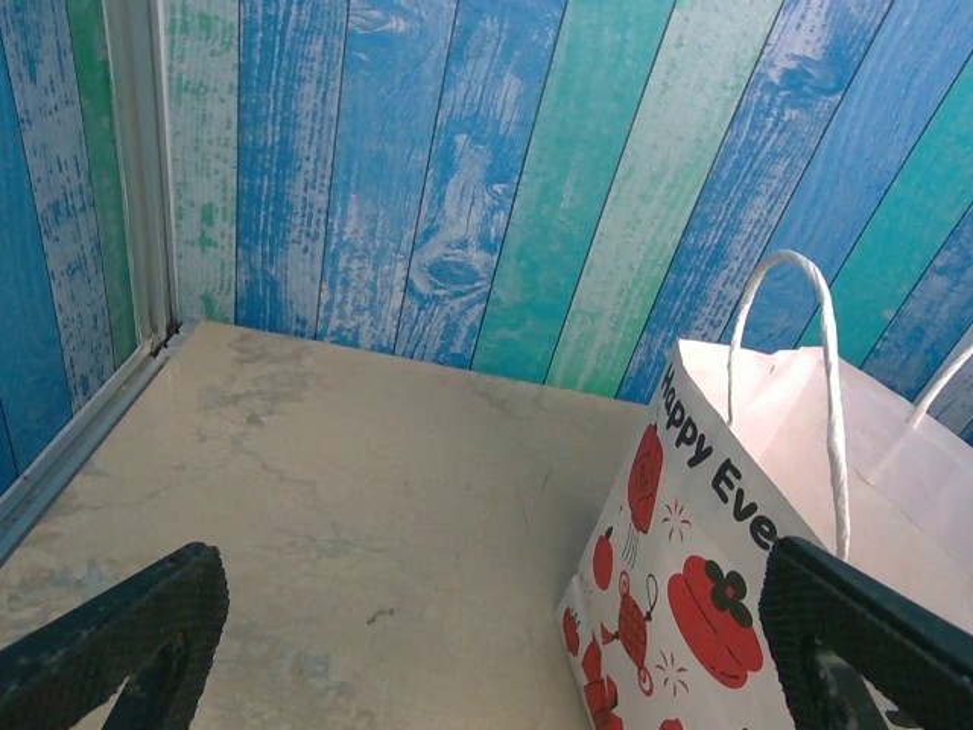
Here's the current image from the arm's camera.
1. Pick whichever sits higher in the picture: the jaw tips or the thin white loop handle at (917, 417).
the thin white loop handle at (917, 417)
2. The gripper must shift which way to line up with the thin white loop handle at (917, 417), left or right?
right
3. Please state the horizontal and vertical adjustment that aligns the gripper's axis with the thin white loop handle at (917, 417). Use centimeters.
right 22.6 cm, down 9.3 cm
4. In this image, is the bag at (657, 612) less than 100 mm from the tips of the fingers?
no
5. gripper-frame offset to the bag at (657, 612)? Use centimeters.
right 8.5 cm, down 17.7 cm, forward 14.3 cm
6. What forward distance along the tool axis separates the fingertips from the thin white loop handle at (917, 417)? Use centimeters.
about 19.6 cm
